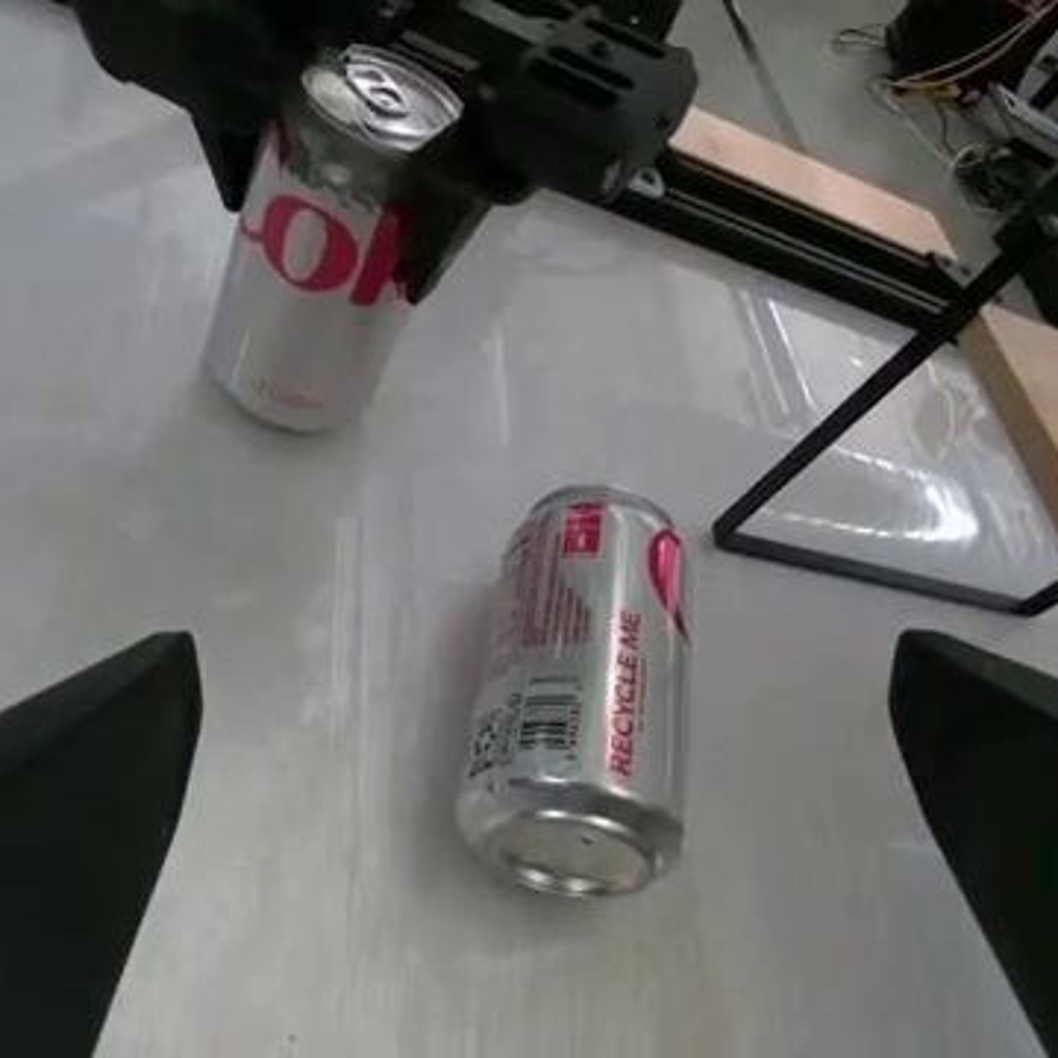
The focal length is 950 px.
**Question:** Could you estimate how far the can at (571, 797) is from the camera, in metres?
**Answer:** ~0.248 metres

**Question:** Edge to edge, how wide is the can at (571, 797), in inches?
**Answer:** ~2.4 inches

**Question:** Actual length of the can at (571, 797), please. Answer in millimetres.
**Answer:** ~127 millimetres

